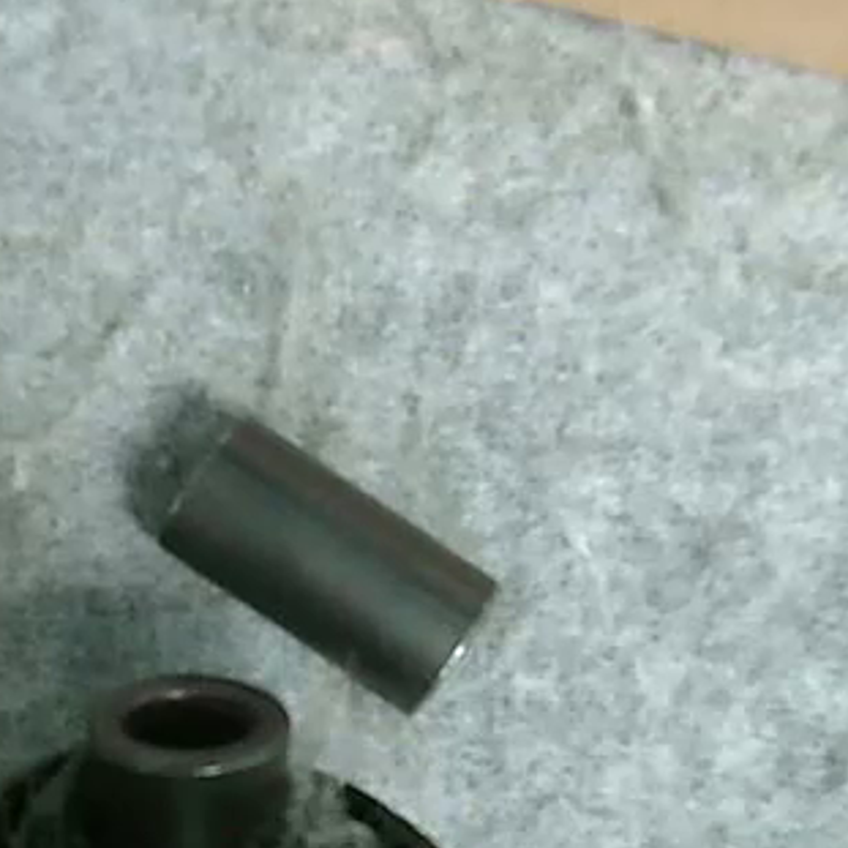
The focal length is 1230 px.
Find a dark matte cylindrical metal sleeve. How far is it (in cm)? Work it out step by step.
Position in the image: (284, 533)
Edge pixels: (195, 472), (457, 651)
Apparent size = √((457 − 195)² + (651 − 472)²) = 317 px
Real size ≈ 3.2 cm
Distance from the camera = focal length × real size ÷ apparent size = 1230 × 3.2 ÷ 317 = 12.4 cm
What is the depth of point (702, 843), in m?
0.134
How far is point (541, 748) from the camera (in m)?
0.136
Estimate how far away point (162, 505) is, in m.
0.139
